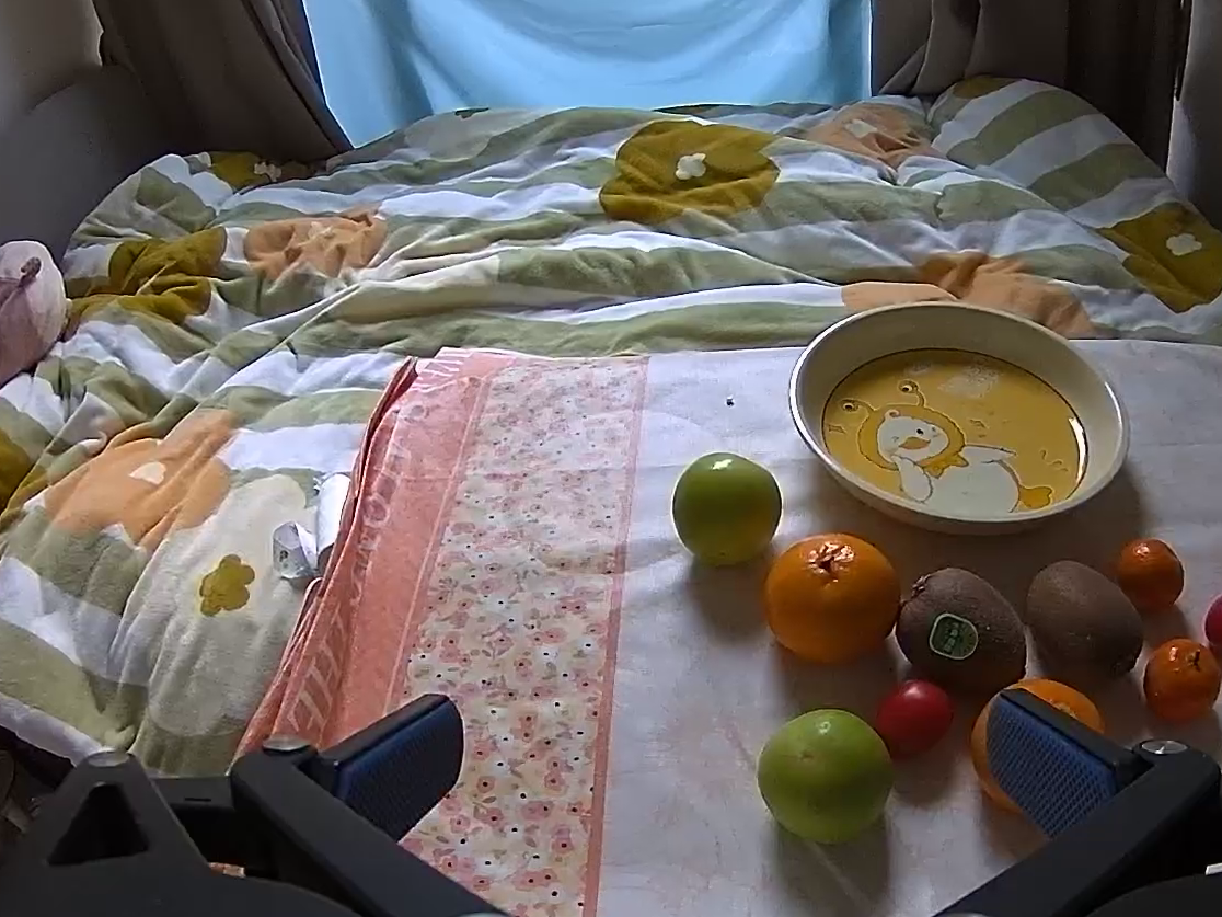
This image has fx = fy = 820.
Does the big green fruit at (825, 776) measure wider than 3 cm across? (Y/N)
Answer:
Y.
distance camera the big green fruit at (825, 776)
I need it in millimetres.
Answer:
Approximately 295 mm.
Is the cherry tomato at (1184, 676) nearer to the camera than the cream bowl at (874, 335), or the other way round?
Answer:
The cherry tomato.
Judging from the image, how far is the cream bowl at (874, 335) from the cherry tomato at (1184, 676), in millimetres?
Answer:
Approximately 295 mm.
